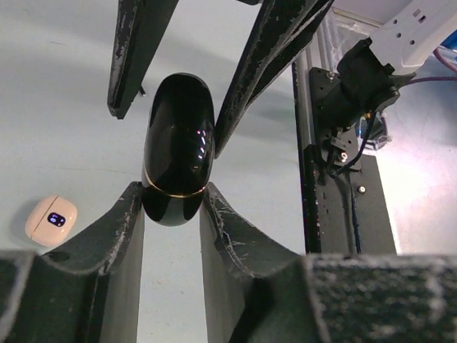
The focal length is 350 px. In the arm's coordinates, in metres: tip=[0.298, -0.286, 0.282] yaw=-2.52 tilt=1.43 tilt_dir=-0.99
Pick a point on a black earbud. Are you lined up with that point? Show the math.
Black earbud: at (177, 153)
Spot straight below the gripper: (175, 191)
Gap right in the picture ≈ -0.006 m
Gap up in the picture ≈ 0.000 m
Picture right, in the arm's axes = (cos(yaw), sin(yaw)) = (cos(-2.52), sin(-2.52)) = (-0.813, -0.582)
Picture up, in the arm's axes = (-sin(yaw), cos(yaw)) = (0.582, -0.813)
Move = gap right × picture right + gap up × picture up = -0.006 × (-0.813, -0.582) + 0.000 × (0.582, -0.813) = (0.005, 0.003) m
Goal = tip + move = (0.298, -0.286) + (0.005, 0.003) = (0.303, -0.283) m
Length of the move = √(0.005² + 0.003²) = 0.006 m
Lined up (within 0.02 m)? 0.006 < 0.02, so yes
